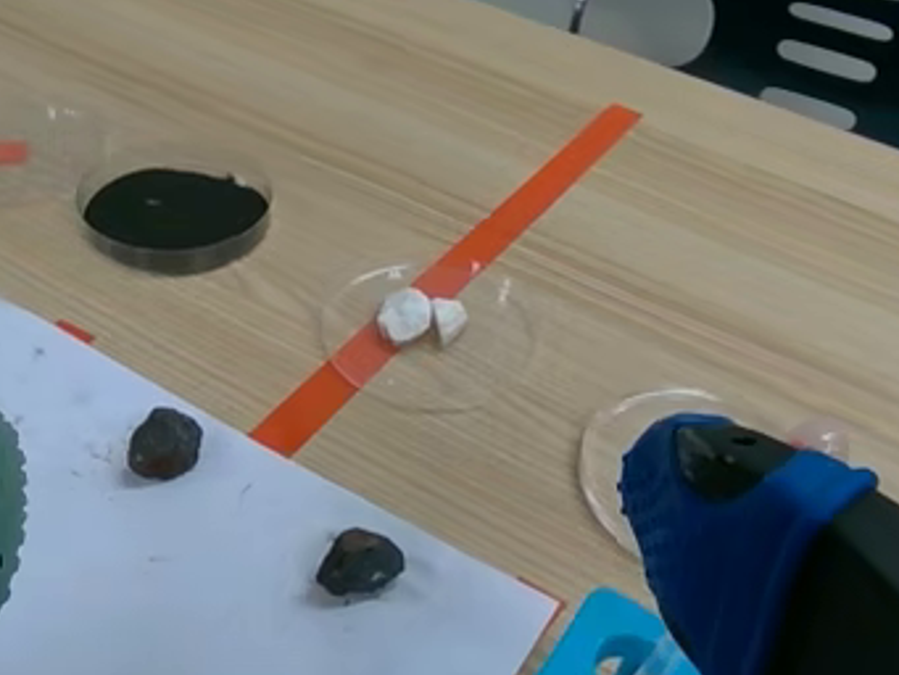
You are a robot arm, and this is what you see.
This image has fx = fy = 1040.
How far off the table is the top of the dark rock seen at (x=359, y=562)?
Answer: 1.9 cm
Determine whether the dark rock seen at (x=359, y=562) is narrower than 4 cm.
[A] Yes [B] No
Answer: [A] Yes
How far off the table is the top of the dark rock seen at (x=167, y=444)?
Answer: 1.6 cm
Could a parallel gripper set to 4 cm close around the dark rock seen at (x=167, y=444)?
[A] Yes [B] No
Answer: [A] Yes
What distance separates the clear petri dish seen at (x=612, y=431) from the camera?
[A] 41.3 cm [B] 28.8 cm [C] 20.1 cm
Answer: [A] 41.3 cm
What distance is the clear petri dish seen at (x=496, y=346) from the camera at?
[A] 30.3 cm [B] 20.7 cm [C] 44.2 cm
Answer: [C] 44.2 cm
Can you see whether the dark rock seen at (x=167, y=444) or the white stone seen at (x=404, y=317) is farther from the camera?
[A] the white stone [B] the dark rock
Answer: [A] the white stone
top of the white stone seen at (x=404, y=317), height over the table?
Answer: 1.5 cm
